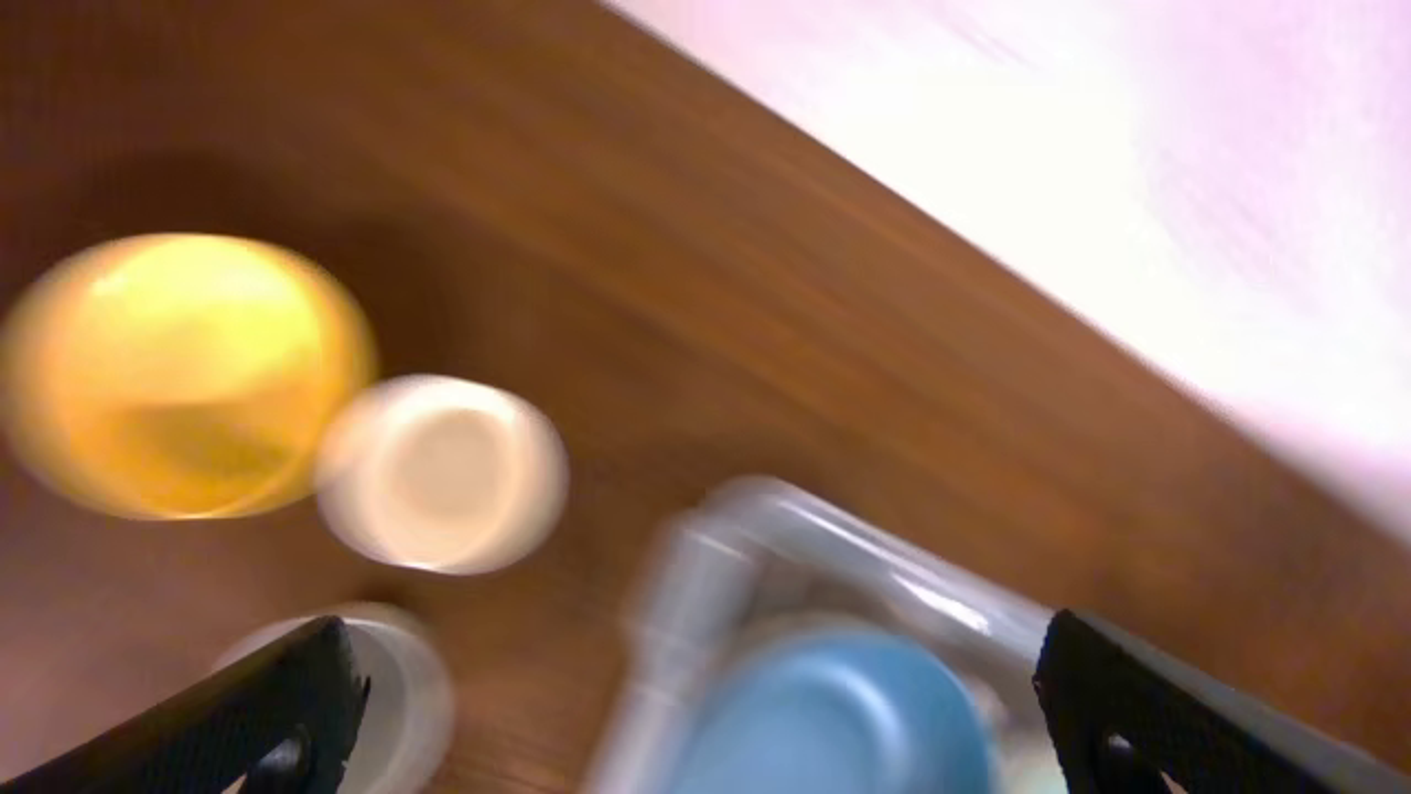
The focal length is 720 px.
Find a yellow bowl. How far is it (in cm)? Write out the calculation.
Position in the image: (188, 342)
Edge pixels: (188, 234), (188, 517)
Size in pixels = 517 − 234 = 283 px
True size ≈ 12.2 cm
Distance from the camera = focal length × true size ÷ size in pixels = 720 × 12.2 ÷ 283 = 31.0 cm
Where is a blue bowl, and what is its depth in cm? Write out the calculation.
Position in the image: (841, 715)
Edge pixels: (697, 711), (975, 711)
Size in pixels = 975 − 697 = 278 px
True size ≈ 14.5 cm
Distance from the camera = focal length × true size ÷ size in pixels = 720 × 14.5 ÷ 278 = 37.6 cm
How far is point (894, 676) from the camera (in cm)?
37.6
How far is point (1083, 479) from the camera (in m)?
0.475
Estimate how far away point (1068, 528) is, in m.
0.469
